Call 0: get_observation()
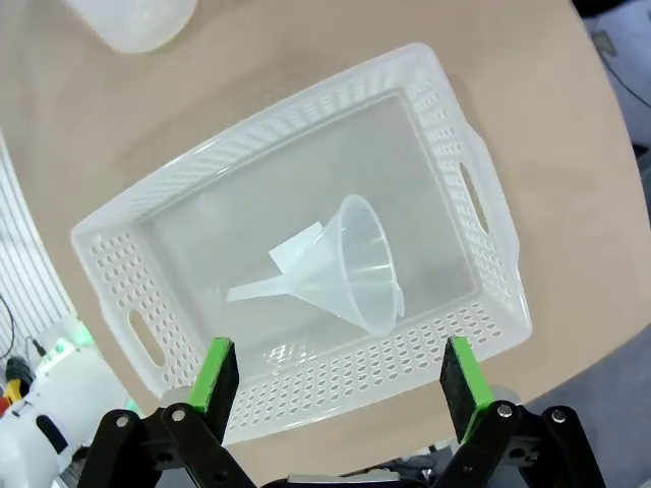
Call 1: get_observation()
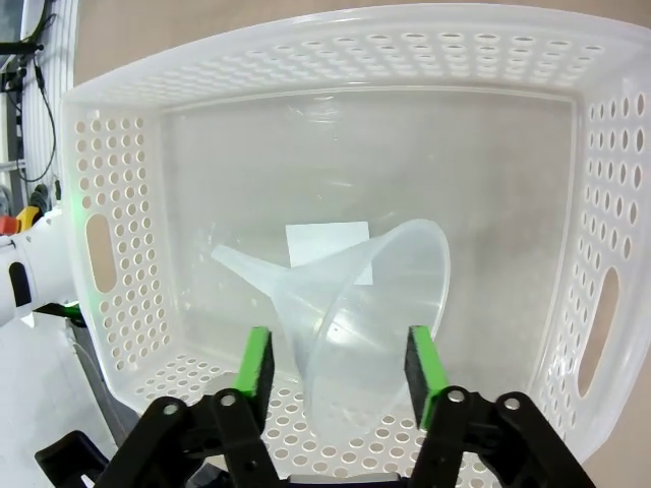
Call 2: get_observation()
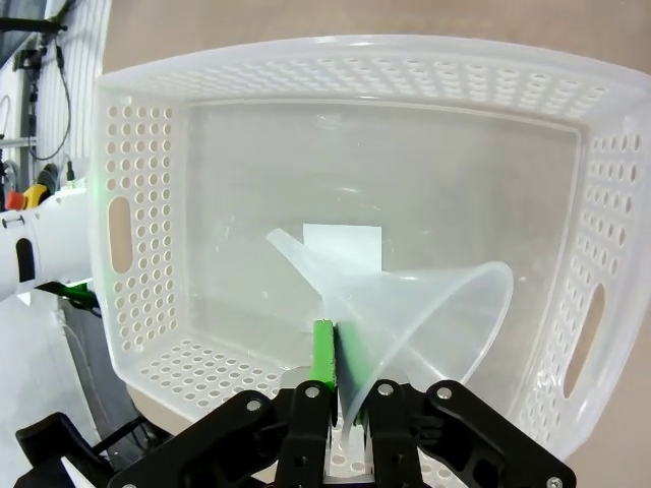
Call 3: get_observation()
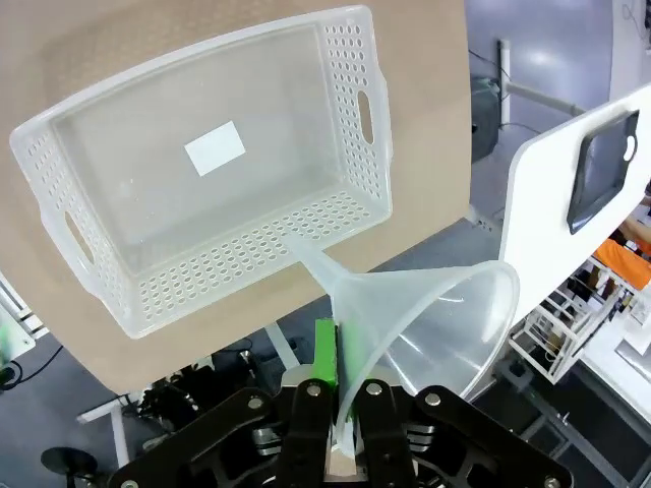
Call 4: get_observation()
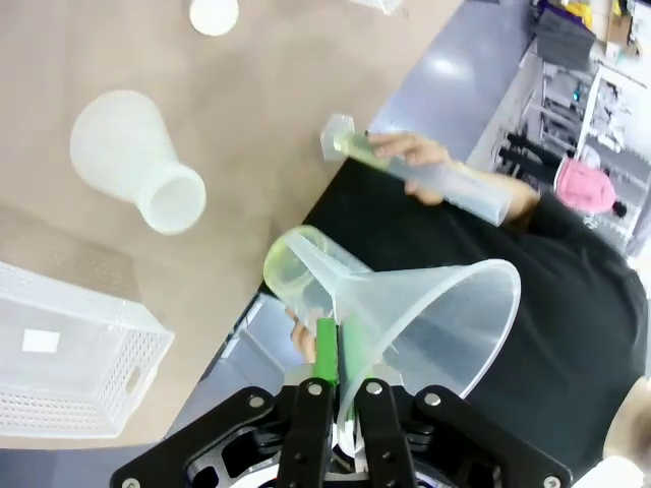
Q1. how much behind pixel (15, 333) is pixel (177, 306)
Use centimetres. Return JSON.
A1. {"estimate_cm": 18.9}

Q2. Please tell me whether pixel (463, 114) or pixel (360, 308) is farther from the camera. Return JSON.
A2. {"estimate": "pixel (463, 114)"}

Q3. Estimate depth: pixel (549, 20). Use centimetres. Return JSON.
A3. {"estimate_cm": 243.9}

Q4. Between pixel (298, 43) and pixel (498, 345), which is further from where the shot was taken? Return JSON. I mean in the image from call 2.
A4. {"estimate": "pixel (498, 345)"}

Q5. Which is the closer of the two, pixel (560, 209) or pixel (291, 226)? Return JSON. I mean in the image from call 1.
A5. {"estimate": "pixel (560, 209)"}

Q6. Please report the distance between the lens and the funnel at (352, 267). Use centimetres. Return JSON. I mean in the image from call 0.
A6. {"estimate_cm": 30.8}

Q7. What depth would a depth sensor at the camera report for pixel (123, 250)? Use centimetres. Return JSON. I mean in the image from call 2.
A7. {"estimate_cm": 23.4}

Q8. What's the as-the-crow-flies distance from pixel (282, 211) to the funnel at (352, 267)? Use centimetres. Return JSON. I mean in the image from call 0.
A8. {"estimate_cm": 7.5}

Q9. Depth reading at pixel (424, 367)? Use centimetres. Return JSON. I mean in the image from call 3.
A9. {"estimate_cm": 16.1}

